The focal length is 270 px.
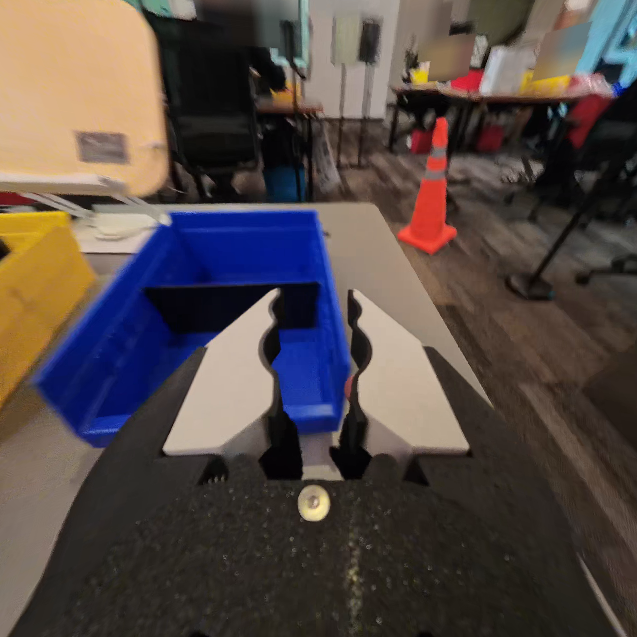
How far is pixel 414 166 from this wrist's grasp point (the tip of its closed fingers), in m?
3.95

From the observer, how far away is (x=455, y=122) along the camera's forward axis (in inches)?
89.98

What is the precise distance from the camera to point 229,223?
389 millimetres

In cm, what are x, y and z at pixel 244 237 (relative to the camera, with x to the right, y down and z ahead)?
(-11.1, -12.2, 40.3)

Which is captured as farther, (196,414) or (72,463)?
(72,463)

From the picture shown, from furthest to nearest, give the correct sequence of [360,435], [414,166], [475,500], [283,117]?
1. [414,166]
2. [283,117]
3. [360,435]
4. [475,500]

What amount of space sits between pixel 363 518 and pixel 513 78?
2.86 m

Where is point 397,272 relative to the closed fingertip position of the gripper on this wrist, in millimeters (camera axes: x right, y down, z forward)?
(138, -63, 308)

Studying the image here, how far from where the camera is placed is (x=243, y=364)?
8.6 centimetres

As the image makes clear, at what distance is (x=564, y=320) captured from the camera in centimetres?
134.9

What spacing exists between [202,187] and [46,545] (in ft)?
8.51

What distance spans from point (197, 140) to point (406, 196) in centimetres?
185.8

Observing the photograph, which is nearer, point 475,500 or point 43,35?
point 475,500

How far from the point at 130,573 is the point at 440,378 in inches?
3.15

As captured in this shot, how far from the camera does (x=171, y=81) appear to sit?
55.16 inches

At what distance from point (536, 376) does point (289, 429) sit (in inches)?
50.87

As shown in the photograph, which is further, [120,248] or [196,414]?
[120,248]

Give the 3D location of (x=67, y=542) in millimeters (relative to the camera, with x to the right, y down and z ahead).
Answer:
(-45, 40, 48)

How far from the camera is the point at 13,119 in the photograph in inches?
14.75

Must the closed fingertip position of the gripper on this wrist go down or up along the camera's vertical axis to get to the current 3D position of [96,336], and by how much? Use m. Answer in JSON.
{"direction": "down", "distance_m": 0.030}

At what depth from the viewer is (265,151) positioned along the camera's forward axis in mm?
2146

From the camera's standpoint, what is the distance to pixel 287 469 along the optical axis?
230 millimetres

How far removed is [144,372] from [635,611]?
118.7 centimetres

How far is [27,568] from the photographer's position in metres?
0.18

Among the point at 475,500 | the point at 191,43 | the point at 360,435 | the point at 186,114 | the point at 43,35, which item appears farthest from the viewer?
the point at 186,114

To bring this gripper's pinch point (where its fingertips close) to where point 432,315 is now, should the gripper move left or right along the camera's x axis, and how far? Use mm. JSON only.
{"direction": "right", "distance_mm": 164}

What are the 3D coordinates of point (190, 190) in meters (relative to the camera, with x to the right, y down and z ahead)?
(-1.215, -1.209, 2.533)
